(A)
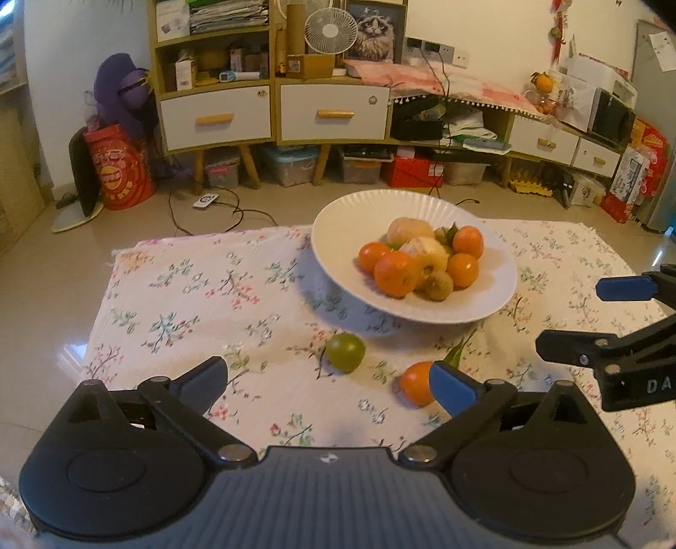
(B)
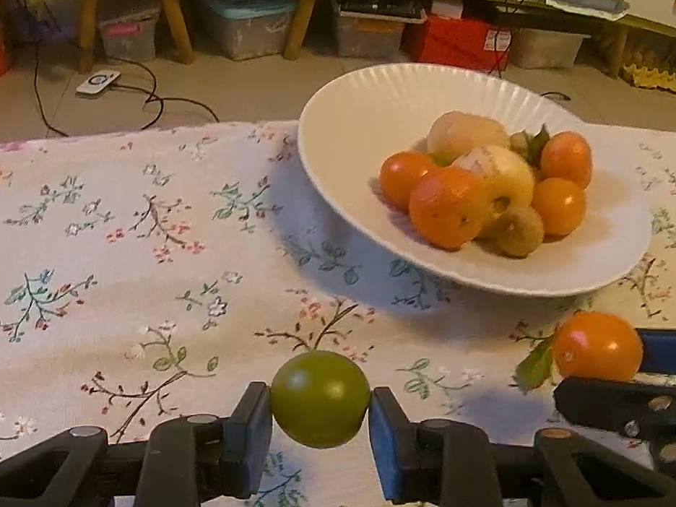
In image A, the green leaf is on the right.
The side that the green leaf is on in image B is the right.
